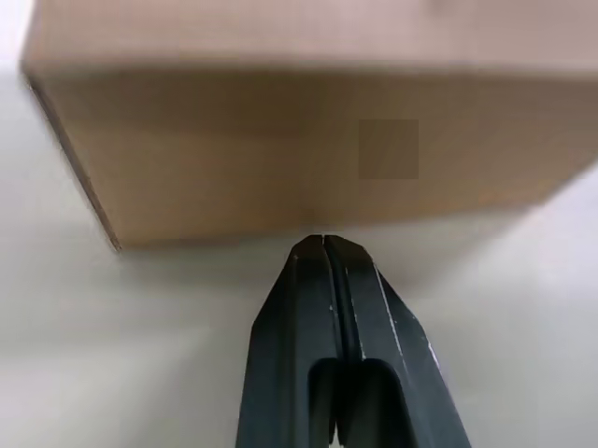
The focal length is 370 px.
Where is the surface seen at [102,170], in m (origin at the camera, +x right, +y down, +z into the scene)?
(-0.034, -0.010, 0.063)

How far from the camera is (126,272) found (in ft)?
0.293

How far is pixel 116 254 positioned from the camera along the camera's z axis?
0.297ft

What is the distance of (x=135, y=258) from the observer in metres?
0.091

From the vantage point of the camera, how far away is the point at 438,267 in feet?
0.348

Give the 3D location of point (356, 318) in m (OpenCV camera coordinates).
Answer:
(0.009, 0.015, 0.060)

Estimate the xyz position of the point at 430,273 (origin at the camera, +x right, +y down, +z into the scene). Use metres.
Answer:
(0.037, 0.014, 0.105)

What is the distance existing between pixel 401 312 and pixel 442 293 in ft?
0.139

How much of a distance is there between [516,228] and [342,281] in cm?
8.2

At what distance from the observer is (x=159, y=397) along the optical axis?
0.262 ft

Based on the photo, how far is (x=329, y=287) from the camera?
67 millimetres

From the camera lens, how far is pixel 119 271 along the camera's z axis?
0.293ft

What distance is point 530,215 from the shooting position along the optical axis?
0.124 meters

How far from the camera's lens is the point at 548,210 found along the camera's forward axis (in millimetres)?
126
